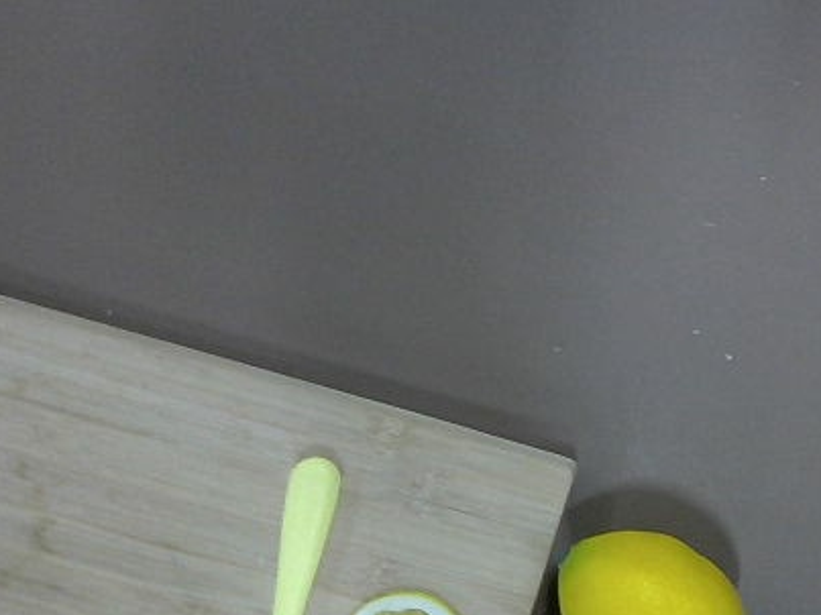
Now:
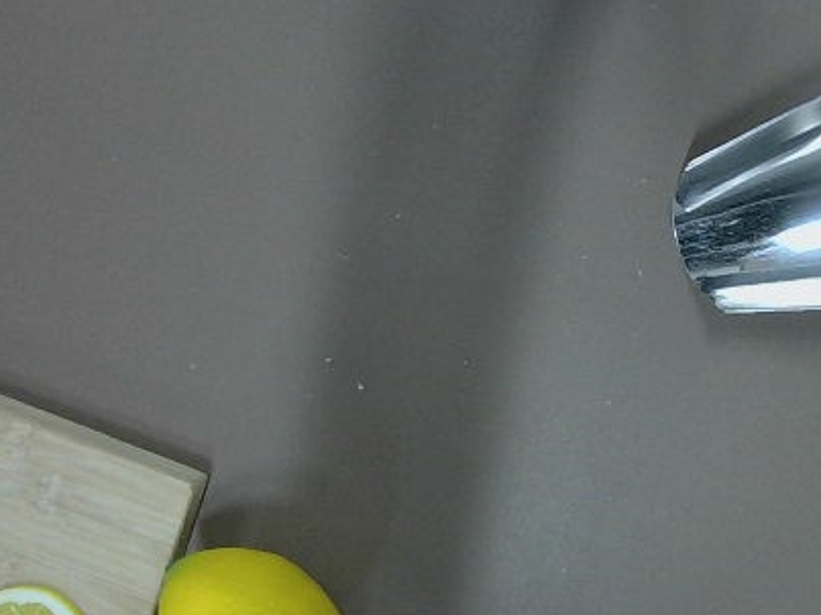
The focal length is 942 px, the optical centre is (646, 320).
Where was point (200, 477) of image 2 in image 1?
[572, 464]
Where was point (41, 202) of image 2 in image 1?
[394, 192]
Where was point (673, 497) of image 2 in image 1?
out of view
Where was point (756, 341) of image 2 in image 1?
out of view
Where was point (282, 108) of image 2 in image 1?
[641, 78]
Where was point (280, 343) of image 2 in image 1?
[644, 319]
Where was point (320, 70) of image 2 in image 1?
[680, 36]
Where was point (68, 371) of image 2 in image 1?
[426, 366]
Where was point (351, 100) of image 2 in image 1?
[711, 65]
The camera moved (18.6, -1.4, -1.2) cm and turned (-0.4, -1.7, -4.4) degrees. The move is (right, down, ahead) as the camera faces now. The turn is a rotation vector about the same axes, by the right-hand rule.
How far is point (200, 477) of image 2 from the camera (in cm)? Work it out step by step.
Same point in image 1: (572, 464)
Lens distortion: small
Without the rotation = (572, 464) rotated by (0.4, 1.7, 4.4) degrees = (590, 452)
Shift in x = 590 - 200 = 390 px
Pixels from centre = 590 - 646 = -56 px
Depth = (focal length · move right - pixels from centre · move ahead) / shift = (942 · 18.6 - (-56) · (-1.2)) / 390 = (17521.2 - 67.2) / 390 = 17454 / 390 = 44.8 cm
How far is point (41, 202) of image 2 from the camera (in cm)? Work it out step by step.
Same point in image 1: (394, 192)
Lens distortion: small
Without the rotation = (394, 192) rotated by (0.4, 1.7, 4.4) degrees = (434, 168)
Shift in x = 434 - 41 = 393 px
Pixels from centre = 434 - 646 = -212 px
Depth = (focal length · move right - pixels from centre · move ahead) / shift = (942 · 18.6 - (-212) · (-1.2)) / 393 = (17521.2 - 254.4) / 393 = 17266.8 / 393 = 43.9 cm
